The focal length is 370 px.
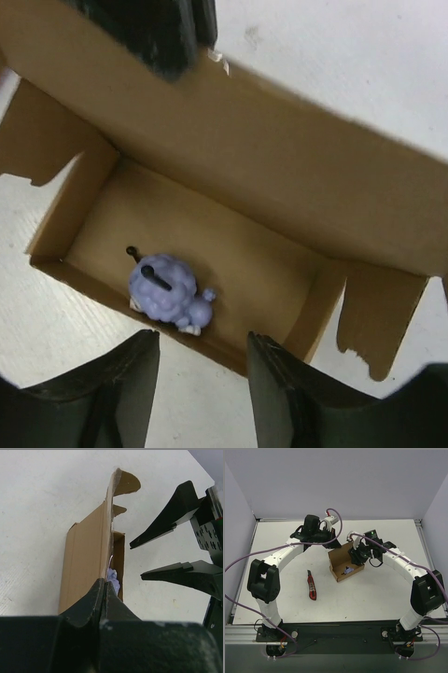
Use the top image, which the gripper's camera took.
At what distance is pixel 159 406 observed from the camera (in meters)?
0.25

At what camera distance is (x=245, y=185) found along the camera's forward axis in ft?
0.46

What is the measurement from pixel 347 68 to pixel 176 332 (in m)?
0.23

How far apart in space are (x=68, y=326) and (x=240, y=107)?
8.73 inches

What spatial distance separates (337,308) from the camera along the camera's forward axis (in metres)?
0.26

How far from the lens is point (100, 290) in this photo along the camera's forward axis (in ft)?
0.82

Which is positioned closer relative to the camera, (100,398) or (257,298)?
(100,398)

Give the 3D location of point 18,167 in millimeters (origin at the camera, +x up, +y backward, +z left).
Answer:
(30, -187, 109)

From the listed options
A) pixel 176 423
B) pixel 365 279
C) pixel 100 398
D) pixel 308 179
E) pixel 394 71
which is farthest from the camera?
pixel 394 71

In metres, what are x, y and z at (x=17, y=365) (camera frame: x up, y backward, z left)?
(-0.102, -0.253, 0.148)

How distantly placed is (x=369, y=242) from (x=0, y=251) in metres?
0.25

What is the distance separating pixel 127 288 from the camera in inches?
10.23

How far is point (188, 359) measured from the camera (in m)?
0.26

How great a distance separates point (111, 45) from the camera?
0.10 metres

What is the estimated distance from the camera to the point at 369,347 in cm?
17.1

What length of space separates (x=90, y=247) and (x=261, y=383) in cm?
18.9

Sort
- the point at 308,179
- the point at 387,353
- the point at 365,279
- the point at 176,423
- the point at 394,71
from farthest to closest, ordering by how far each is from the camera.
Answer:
the point at 394,71
the point at 176,423
the point at 365,279
the point at 387,353
the point at 308,179

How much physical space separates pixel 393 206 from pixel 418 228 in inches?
0.46

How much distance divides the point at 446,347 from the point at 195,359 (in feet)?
0.57

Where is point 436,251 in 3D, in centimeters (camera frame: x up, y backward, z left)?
(-0.9, -11.9, -6.7)

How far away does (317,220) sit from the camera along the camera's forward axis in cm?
14.0

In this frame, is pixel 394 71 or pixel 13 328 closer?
pixel 13 328

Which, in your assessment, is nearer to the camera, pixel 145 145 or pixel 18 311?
pixel 145 145
